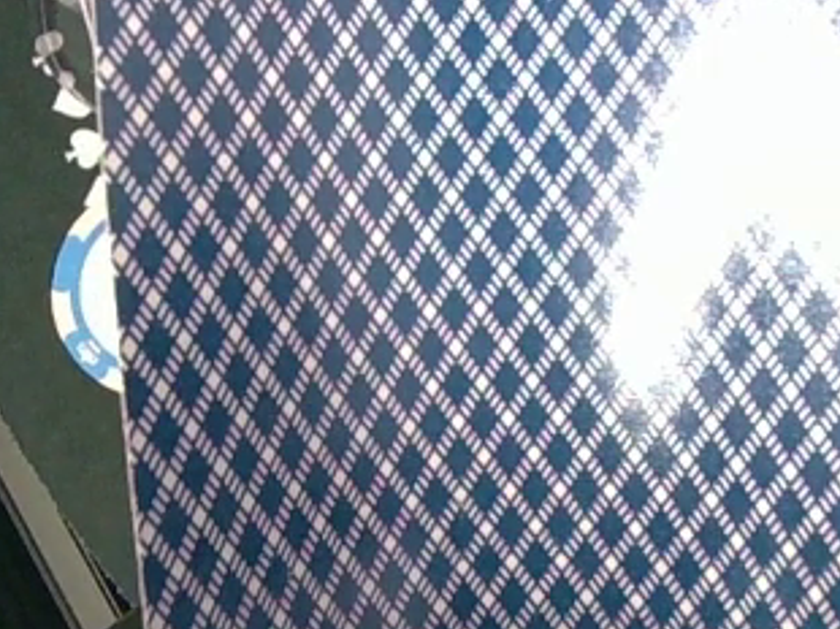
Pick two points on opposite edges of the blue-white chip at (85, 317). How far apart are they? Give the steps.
Real span ≈ 2.9 cm
Edges: (76, 219), (91, 376)
Span in the image = sqrt((91 - 76)^2 + (376 - 219)^2) = 158 px
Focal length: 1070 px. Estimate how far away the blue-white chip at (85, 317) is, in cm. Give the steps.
Distance from the camera = focal length * real span / span in the image = 1070 * 2.9 / 158 = 19.6 cm
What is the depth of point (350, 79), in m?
0.08
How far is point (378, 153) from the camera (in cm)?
7.9
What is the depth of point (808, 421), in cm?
8.0
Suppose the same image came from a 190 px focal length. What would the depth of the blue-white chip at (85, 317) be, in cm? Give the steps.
Distance from the camera = focal length * real span / span in the image = 190 * 2.9 / 158 = 3.5 cm
